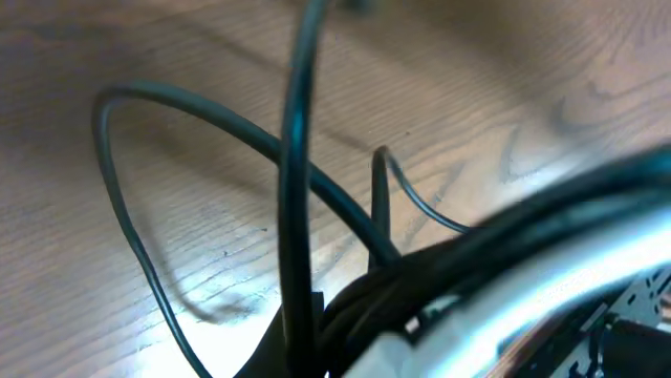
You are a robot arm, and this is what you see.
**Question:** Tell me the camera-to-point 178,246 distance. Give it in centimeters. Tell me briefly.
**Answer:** Point 178,246 sits about 20.4 centimetres away.

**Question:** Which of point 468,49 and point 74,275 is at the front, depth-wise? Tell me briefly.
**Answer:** The nearer one is point 74,275.

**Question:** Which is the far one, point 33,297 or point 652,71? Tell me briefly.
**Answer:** That would be point 652,71.

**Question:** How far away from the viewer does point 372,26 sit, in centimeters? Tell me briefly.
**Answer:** Point 372,26 sits about 26.2 centimetres away.

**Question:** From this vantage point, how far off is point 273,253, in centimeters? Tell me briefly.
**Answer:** Depth: 22.8 centimetres.

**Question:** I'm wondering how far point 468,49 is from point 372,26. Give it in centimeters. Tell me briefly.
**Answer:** Close to 9.8 centimetres.

